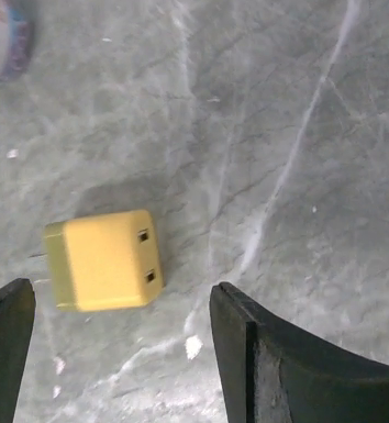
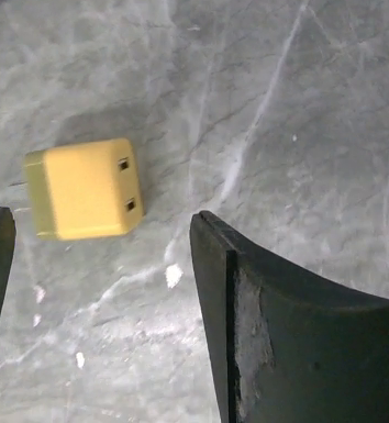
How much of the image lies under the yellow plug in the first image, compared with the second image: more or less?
less
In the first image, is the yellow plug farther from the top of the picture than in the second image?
yes
